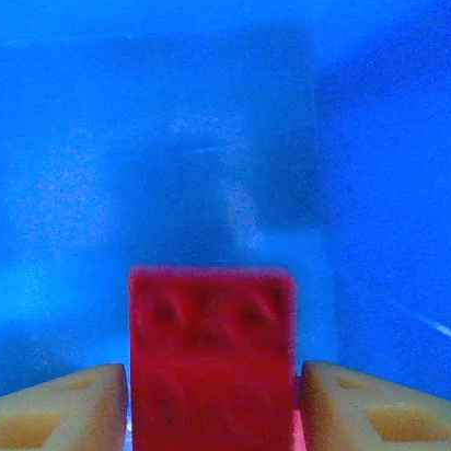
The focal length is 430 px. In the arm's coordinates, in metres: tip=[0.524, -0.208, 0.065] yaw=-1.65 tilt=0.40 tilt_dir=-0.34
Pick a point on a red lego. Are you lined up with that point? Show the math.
Red lego: pixel (212, 383)
Where the gripper would land: (211, 386)
Offset right in the image ≈ 0.000 m
Offset up in the image ≈ 0.006 m
Image right, in the arm's axes = (cos(yaw), sin(yaw)) = (cos(-1.65), sin(-1.65)) = (-0.079, -0.997)
Image up, in the arm's axes = (-sin(yaw), cos(yaw)) = (0.997, -0.079)
Move = offset right * image right + offset up * image up = 0.000 * (-0.079, -0.997) + 0.006 * (0.997, -0.079) = (0.006, 0.000) m
Goal = tip + move = (0.524, -0.208) + (0.006, 0.000) = (0.530, -0.208) m
Distance to move = sqrt(0.006^2 + 0.000^2) = 0.006 m
Lined up (within 0.02 m)? 0.006 < 0.02, so yes
